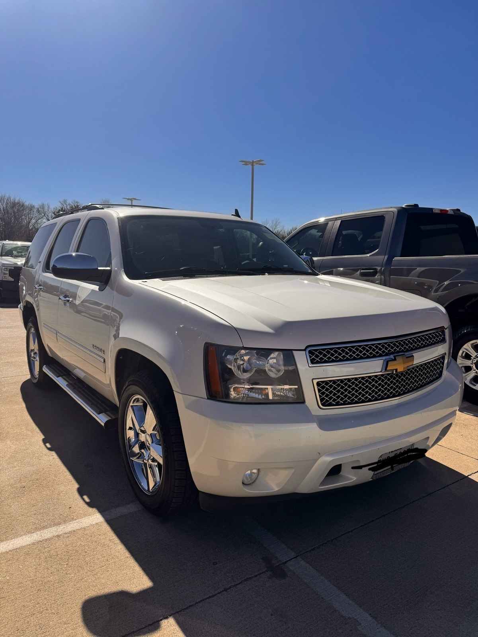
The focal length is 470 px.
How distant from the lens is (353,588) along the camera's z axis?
2174 millimetres

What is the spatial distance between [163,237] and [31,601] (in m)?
2.35

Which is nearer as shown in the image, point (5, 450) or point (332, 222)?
point (5, 450)

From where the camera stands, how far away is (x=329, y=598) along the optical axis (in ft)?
6.89

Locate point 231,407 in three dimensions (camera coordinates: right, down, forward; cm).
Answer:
(-3, 40, 211)

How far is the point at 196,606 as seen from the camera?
6.74ft

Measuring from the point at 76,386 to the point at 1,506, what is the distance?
128 cm

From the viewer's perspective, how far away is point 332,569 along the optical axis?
2.30m

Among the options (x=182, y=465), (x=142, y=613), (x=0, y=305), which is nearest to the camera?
(x=142, y=613)

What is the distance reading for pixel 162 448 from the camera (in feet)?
8.09

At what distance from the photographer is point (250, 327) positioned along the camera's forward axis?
2191 millimetres

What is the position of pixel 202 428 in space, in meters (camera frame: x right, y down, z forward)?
(-0.17, 0.51, 2.17)

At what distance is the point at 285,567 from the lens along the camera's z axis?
2314 millimetres

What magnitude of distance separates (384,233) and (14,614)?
4998 mm

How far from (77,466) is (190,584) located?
59.0 inches

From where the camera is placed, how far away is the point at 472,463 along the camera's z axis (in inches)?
136

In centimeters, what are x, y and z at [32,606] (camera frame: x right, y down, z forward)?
(-90, 126, 205)

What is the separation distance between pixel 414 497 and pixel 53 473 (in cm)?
240

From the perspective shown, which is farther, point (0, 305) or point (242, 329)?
point (0, 305)

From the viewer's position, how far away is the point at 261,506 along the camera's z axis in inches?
88.4

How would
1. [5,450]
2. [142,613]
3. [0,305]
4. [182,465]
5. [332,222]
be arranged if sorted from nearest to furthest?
[142,613] → [182,465] → [5,450] → [332,222] → [0,305]

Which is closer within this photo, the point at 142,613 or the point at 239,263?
the point at 142,613

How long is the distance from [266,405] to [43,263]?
372 centimetres
